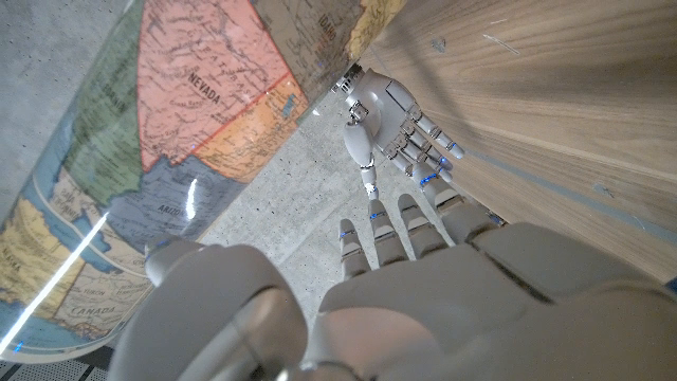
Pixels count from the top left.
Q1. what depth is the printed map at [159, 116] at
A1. It's about 13.0 cm away.

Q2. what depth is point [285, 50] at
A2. It's about 13.0 cm away.

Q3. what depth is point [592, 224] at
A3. It's about 29.1 cm away.

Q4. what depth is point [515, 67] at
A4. It's about 21.7 cm away.

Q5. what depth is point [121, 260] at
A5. It's about 16.5 cm away.

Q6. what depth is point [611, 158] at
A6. It's about 19.9 cm away.

